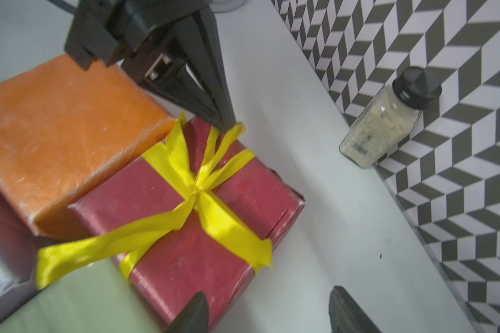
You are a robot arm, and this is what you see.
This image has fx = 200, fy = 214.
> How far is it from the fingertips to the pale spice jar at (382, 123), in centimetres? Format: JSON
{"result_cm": 25.3}
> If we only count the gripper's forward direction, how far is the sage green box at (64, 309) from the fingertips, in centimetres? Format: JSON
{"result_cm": 2.7}
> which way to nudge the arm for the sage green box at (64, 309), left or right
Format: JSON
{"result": "left"}
